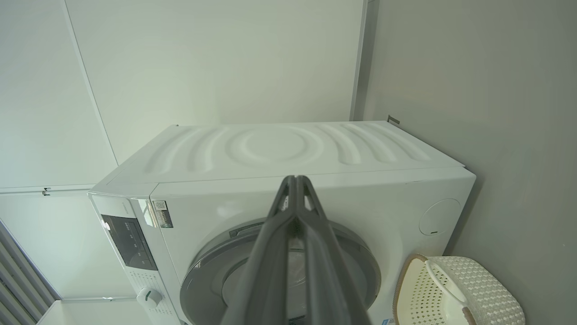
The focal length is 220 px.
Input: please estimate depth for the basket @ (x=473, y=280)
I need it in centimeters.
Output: I'd estimate 47.1 centimeters.
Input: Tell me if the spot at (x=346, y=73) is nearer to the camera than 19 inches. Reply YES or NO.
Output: NO
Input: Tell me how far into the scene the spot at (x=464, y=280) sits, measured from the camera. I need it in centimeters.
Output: The camera is 47.4 centimeters from the spot at (x=464, y=280).
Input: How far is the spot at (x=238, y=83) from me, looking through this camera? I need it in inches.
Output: The spot at (x=238, y=83) sits about 36.1 inches away.
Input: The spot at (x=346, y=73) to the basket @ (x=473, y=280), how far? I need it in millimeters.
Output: It's about 872 millimeters.
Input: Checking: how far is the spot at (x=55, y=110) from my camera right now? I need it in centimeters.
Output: 83.3 centimeters.
